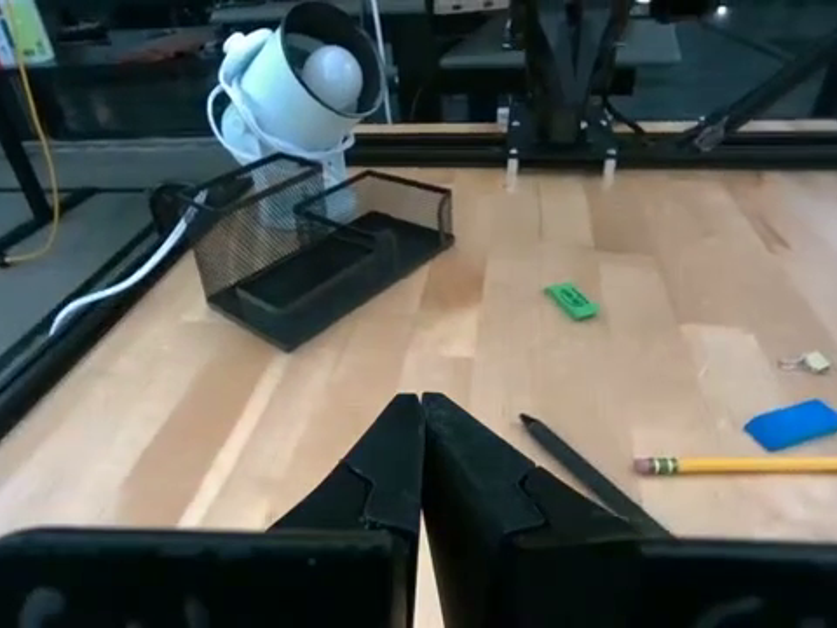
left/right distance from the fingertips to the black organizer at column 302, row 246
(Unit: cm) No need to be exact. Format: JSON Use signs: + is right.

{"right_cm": -7}

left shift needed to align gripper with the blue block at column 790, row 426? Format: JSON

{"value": false}

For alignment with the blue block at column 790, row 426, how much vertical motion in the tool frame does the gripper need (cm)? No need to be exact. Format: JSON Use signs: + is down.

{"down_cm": 11}

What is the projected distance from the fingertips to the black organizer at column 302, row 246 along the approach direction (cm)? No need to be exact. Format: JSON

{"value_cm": 39}

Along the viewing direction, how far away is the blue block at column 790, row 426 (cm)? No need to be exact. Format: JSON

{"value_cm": 31}

